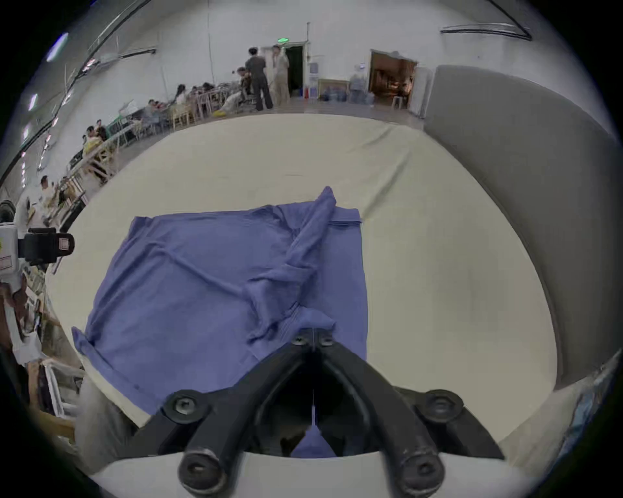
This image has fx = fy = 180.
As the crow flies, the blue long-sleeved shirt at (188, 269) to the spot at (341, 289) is 25.0 centimetres.
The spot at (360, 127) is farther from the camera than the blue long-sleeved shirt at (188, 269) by 51.4 centimetres.
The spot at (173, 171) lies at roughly 52.5 centimetres from the camera.
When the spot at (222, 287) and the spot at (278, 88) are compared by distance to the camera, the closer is the spot at (222, 287).
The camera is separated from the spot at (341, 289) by 25.2 centimetres.
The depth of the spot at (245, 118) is 97.9 centimetres.
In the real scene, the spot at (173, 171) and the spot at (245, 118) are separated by 73.9 centimetres, point to point.
